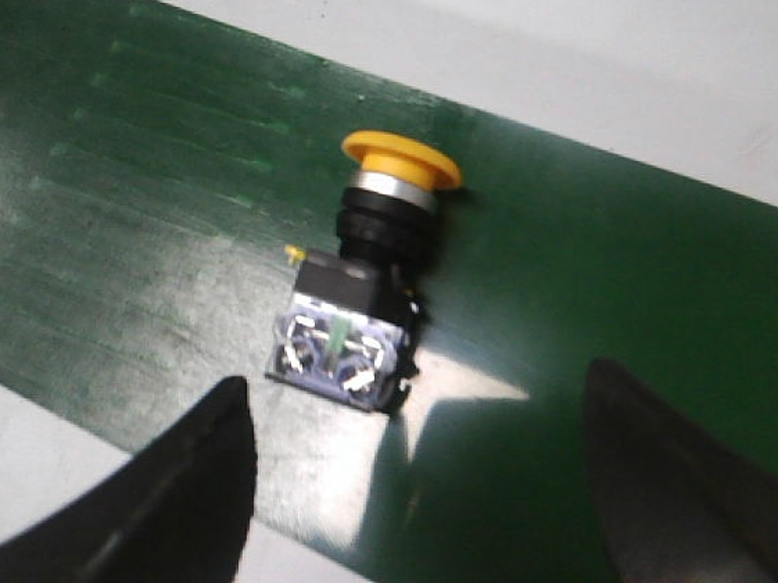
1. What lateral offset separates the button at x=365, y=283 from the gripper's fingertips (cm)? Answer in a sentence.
In the left-right direction, the button at x=365, y=283 is displaced from the claw by 1.6 cm to the left.
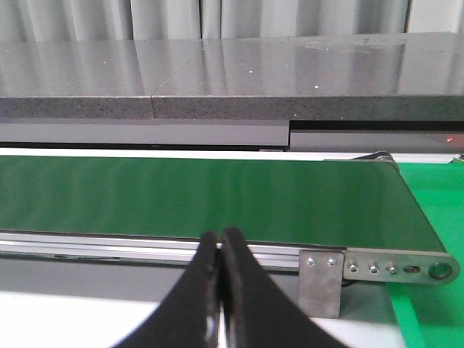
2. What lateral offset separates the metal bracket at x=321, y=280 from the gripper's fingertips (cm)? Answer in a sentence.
In the left-right direction, the metal bracket at x=321, y=280 is displaced from the claw by 7.9 cm to the right.
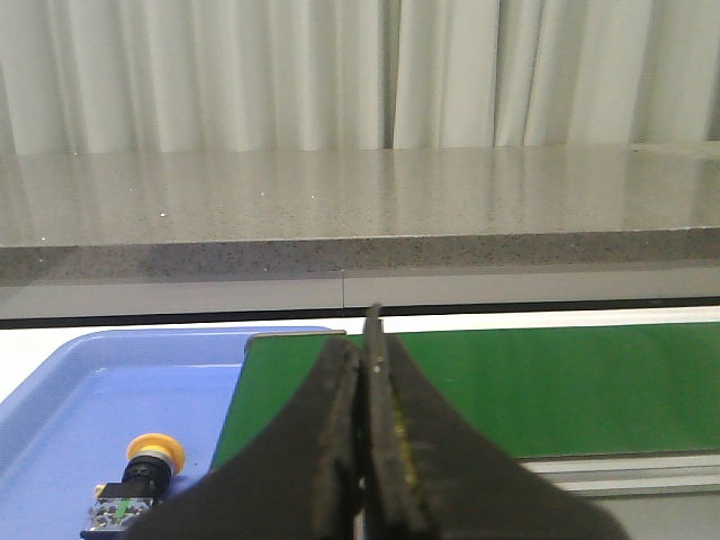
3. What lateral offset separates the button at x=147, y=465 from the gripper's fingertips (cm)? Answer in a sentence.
In the left-right direction, the button at x=147, y=465 is displaced from the claw by 13.1 cm to the left.
